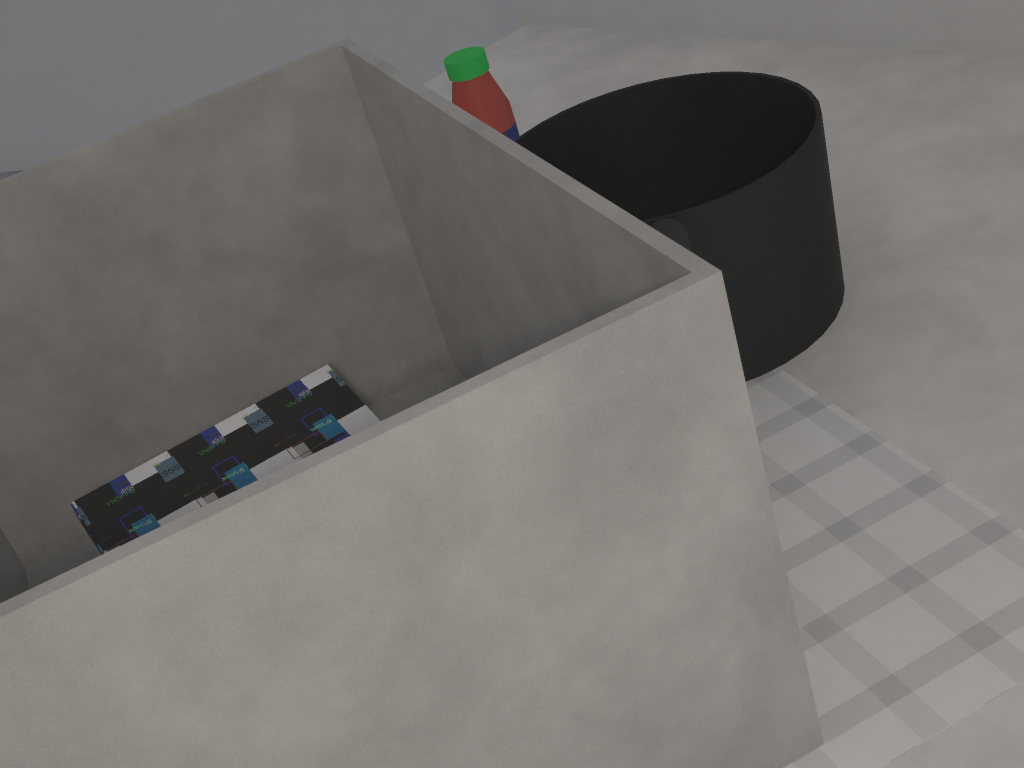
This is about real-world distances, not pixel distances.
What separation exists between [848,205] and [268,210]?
15.30 inches

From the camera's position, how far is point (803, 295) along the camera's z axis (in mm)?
752

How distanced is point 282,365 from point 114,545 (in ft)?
0.594

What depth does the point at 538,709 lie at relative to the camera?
46.4 centimetres

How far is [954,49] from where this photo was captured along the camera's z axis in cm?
105.6

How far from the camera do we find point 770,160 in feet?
2.794

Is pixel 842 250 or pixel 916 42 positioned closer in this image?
pixel 842 250

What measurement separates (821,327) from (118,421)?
41.2 centimetres

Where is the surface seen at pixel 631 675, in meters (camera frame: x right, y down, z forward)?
(0.042, 0.104, 0.475)

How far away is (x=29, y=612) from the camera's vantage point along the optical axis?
372 millimetres

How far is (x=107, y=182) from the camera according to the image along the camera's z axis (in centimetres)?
72.4

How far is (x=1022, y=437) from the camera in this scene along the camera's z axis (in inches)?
25.78

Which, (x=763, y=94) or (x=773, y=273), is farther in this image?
(x=763, y=94)

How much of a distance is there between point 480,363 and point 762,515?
33.2cm

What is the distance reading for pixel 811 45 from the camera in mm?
1151

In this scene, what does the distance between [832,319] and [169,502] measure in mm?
389

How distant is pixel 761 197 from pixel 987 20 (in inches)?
16.92

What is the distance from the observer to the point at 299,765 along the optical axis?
0.432 meters

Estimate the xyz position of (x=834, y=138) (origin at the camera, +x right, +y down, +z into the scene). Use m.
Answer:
(0.238, -0.181, 0.988)

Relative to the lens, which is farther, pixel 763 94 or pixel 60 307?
pixel 763 94

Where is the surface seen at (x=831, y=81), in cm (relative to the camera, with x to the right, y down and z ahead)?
(25.7, -24.3, 107.6)

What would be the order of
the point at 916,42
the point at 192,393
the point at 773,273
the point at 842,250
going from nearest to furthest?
the point at 773,273
the point at 192,393
the point at 842,250
the point at 916,42

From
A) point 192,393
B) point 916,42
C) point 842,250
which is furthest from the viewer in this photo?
point 916,42
